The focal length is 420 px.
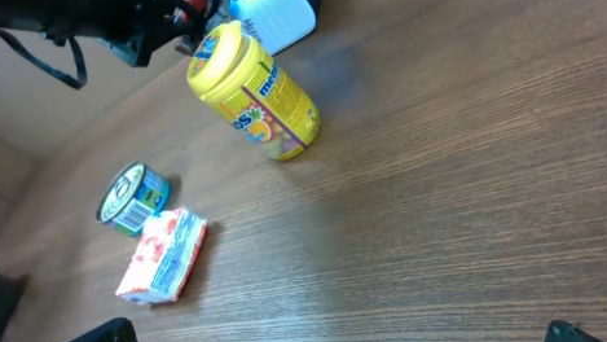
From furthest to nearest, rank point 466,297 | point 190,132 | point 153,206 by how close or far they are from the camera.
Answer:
point 190,132 > point 153,206 > point 466,297

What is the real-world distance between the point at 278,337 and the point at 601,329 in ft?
0.527

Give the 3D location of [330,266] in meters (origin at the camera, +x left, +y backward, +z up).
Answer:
(-0.016, -0.243, -0.056)

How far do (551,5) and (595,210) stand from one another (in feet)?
0.473

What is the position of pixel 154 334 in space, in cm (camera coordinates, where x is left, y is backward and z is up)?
(11.1, -32.0, -12.3)

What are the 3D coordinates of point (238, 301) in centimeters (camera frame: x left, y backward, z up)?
(4.2, -27.9, -8.6)

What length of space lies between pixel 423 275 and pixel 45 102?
0.899 metres

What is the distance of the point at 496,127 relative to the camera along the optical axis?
220 mm

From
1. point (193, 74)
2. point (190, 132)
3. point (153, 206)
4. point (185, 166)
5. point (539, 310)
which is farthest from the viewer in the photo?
point (190, 132)

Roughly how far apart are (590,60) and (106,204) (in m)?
0.439

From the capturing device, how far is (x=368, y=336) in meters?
0.201

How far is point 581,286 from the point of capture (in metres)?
0.151

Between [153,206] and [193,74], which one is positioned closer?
[193,74]

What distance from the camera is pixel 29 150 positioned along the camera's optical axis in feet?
3.335

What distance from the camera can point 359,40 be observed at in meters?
0.371

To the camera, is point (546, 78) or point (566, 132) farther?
point (546, 78)

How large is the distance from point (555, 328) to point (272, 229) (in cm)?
22.8

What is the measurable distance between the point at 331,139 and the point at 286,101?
0.141 feet

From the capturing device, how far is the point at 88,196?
2.041ft

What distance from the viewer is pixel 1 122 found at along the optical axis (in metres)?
0.947

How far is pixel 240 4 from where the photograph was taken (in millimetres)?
445

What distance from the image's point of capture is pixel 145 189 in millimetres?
424

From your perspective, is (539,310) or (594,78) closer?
(539,310)
